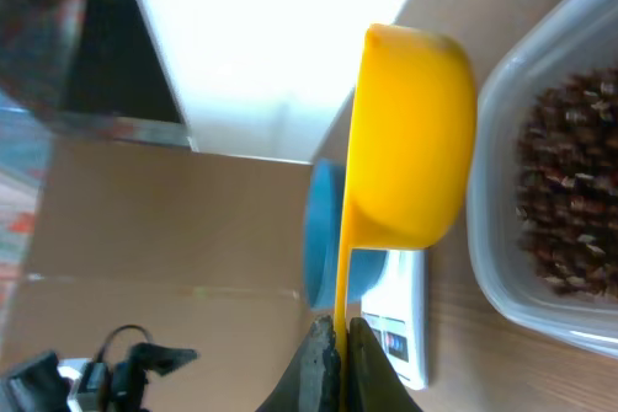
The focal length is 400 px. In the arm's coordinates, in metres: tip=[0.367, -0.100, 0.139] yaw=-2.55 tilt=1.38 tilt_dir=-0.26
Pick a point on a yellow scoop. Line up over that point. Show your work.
Yellow scoop: pixel (414, 108)
Going straight down, the gripper lands at: (607, 341)
Offset right in the picture ≈ 0.023 m (as if seen from straight overhead; perspective puts the point's pixel left of the landing spot)
Offset up in the picture ≈ 0.051 m
Picture right, in the arm's axes = (cos(yaw), sin(yaw)) = (cos(-2.55), sin(-2.55)) = (-0.830, -0.558)
Picture up, in the arm's axes = (-sin(yaw), cos(yaw)) = (0.558, -0.830)
Move = offset right × picture right + offset up × picture up = 0.023 × (-0.830, -0.558) + 0.051 × (0.558, -0.830) = (0.009, -0.055) m
Target = tip + move = (0.367, -0.100) + (0.009, -0.055) = (0.376, -0.155) m
Distance to move = √(0.009² + (-0.055)²) = 0.056 m
Lined up before moving (within 0.02 m)? 0.056 ≥ 0.02, so no
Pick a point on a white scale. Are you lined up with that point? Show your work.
White scale: pixel (394, 300)
Going straight down, the gripper lands at: (607, 341)
Offset right in the picture ≈ -0.297 m
Offset up in the picture ≈ 0.050 m
Picture right, in the arm's axes = (cos(yaw), sin(yaw)) = (cos(-2.55), sin(-2.55)) = (-0.830, -0.558)
Picture up, in the arm's axes = (-sin(yaw), cos(yaw)) = (0.558, -0.830)
Move = offset right × picture right + offset up × picture up = -0.297 × (-0.830, -0.558) + 0.050 × (0.558, -0.830) = (0.274, 0.124) m
Target = tip + move = (0.367, -0.100) + (0.274, 0.124) = (0.641, 0.024) m
Distance to move = √(0.274² + 0.124²) = 0.301 m
Lined up (within 0.02 m)? 0.301 ≥ 0.02, so no
